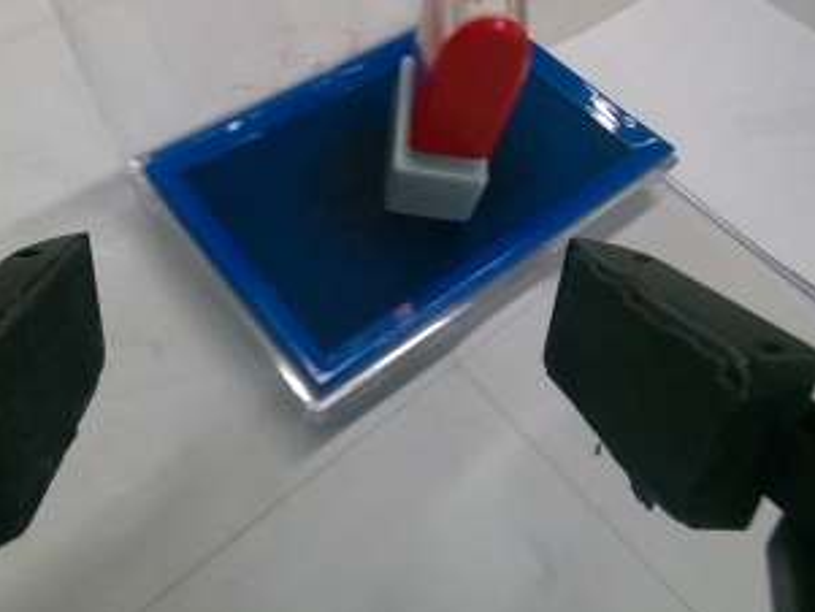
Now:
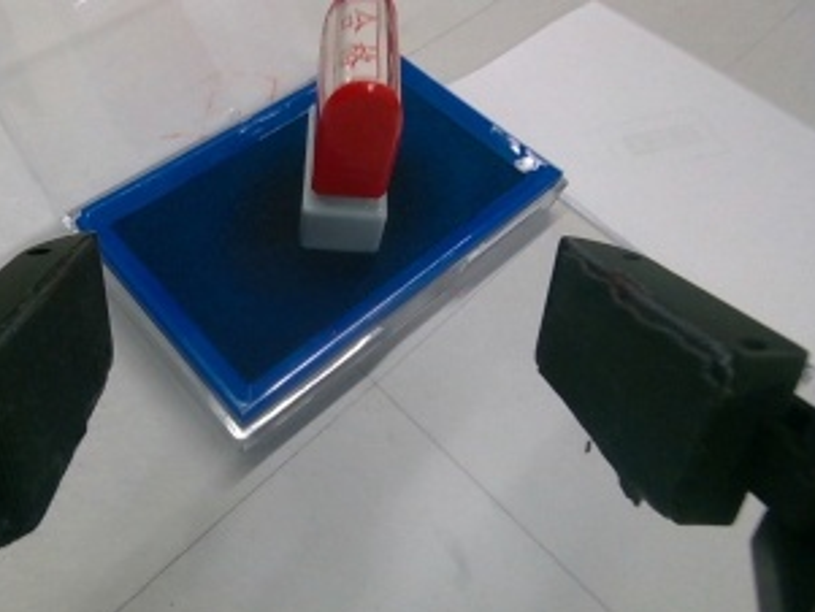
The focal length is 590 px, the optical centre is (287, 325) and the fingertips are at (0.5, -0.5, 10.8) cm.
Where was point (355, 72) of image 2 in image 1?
[482, 8]
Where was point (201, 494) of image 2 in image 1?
[267, 467]
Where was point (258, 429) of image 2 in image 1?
[332, 402]
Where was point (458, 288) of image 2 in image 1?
[551, 267]
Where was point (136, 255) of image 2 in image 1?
[208, 207]
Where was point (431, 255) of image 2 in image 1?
[526, 230]
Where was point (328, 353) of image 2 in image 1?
[411, 326]
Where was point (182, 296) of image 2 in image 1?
[257, 254]
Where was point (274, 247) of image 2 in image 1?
[356, 209]
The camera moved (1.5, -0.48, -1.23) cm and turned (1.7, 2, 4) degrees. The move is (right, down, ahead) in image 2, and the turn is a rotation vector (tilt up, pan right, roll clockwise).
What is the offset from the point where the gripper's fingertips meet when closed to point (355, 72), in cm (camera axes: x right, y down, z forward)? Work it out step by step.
Match in image 1: (482, 8)
Lens distortion: small
Without the rotation = (482, 8) rotated by (-1.7, -2, -4) degrees = (435, 22)
Parallax in x = 435 - 355 = 80 px
Pixels from centre = 435 - 287 = 148 px
Depth = (focal length * move right - pixels from centre * move ahead) / parallax = (590 * 1.5 - 148 * (-1.23)) / 80 = (885 - (-182.04)) / 80 = 1067.04 / 80 = 13.3 cm
Right of the camera = (x - centre x) * depth / focal length = (355 - 287) * 13.3 / 590 = 1.5 cm
Down from the camera = (y - centre y) * depth / focal length = (72 - 325) * 13.3 / 590 = -5.7 cm
Offset = (right, down, depth) - fingertips = (1.5, -5.7, 13.3) - (0.5, -0.5, 10.8) = (1.0, -5.2, 2.5) cm
Between the fingers? no
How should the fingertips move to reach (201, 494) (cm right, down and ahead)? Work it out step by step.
Match in image 1: (267, 467)
Lens distortion: small
Without the rotation = (267, 467) rotated by (-1.7, -2, -4) degrees = (257, 488)
Parallax in x = 257 - 201 = 56 px
Pixels from centre = 257 - 287 = -30 px
Depth = (focal length * move right - pixels from centre * move ahead) / parallax = (590 * 1.5 - (-30) * (-1.23)) / 56 = (885 - 36.9) / 56 = 848.1 / 56 = 15.1 cm
Right of the camera = (x - centre x) * depth / focal length = (201 - 287) * 15.1 / 590 = -2.2 cm
Down from the camera = (y - centre y) * depth / focal length = (494 - 325) * 15.1 / 590 = 4.3 cm
Offset = (right, down, depth) - fingertips = (-2.2, 4.3, 15.1) - (0.5, -0.5, 10.8) = (-2.7, 4.8, 4.3) cm
Between the fingers? no
